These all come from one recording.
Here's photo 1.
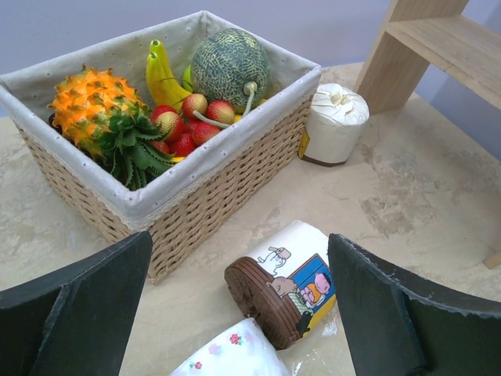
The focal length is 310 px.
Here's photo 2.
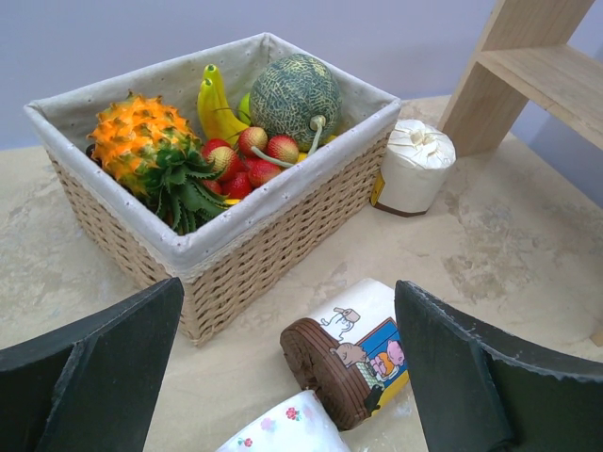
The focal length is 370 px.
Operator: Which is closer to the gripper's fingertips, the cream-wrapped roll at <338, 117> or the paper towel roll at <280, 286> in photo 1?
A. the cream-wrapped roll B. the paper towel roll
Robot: B.
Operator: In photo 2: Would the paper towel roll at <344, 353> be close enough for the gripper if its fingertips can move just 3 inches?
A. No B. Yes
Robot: A.
